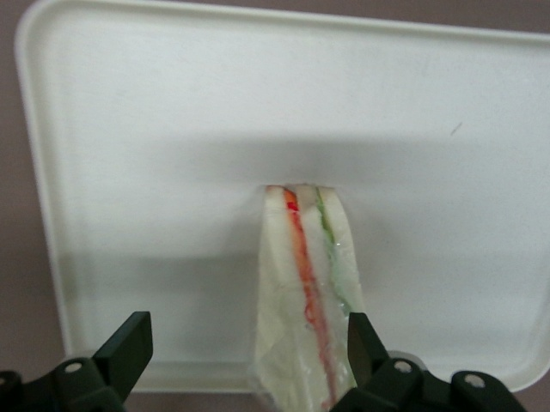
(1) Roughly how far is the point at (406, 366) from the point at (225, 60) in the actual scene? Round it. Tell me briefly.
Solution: My estimate is 0.18 metres.
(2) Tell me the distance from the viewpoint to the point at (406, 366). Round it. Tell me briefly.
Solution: Looks like 0.10 metres.
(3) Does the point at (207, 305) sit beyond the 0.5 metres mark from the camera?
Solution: no
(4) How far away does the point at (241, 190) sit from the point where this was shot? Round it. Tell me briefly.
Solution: That's 0.22 metres.
